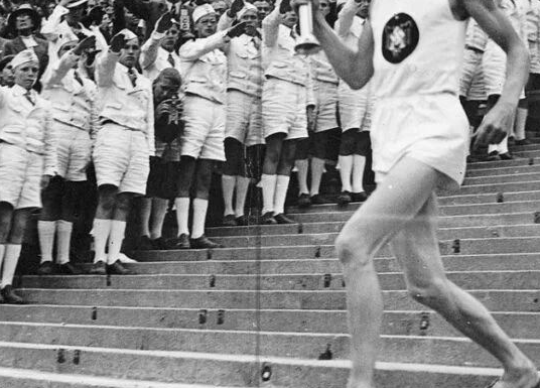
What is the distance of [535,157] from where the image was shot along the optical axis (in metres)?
5.37

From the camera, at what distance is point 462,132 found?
12.1 ft

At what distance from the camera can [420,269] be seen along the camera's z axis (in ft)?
11.9

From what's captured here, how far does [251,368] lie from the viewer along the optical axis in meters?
4.72

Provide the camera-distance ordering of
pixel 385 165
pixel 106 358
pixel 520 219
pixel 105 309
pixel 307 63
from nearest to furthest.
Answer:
pixel 385 165
pixel 520 219
pixel 106 358
pixel 105 309
pixel 307 63

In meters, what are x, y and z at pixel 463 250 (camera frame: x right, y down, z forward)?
(0.76, 0.22, 4.50)

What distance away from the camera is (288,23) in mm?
7617

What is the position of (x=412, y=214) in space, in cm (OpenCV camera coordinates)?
(45, 6, 365)

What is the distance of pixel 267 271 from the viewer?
5.81 meters

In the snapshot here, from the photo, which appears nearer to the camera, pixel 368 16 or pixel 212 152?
pixel 368 16

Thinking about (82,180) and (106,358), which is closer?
(106,358)

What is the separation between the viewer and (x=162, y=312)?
6202mm

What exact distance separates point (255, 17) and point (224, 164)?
1.18 metres

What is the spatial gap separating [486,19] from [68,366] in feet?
10.4

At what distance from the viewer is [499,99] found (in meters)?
3.69

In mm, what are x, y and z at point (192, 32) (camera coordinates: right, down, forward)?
(-575, -1205, 8398)

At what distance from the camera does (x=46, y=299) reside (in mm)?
7617

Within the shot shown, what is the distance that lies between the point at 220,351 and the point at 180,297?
3.70ft

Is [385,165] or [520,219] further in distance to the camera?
[520,219]

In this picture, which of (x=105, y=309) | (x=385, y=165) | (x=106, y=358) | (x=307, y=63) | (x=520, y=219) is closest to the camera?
(x=385, y=165)

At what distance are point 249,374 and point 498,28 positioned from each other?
72.6 inches

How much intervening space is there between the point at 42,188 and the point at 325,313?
3.80 m

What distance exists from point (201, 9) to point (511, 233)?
14.2ft
